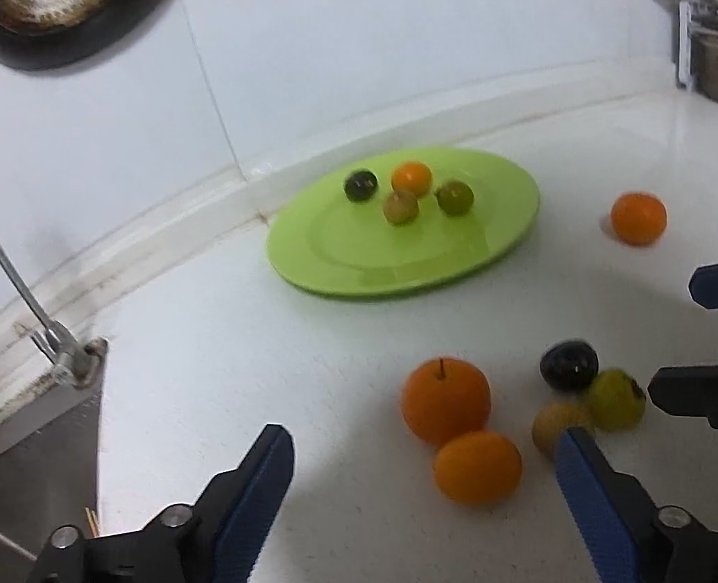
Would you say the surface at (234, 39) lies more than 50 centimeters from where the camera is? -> No.
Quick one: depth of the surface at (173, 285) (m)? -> 0.375 meters.
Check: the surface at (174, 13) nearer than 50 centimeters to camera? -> Yes.
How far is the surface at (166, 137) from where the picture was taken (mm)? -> 357 millimeters.
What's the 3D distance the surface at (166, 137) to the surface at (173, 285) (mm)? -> 139 millimeters.
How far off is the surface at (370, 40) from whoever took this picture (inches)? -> 14.9 inches.
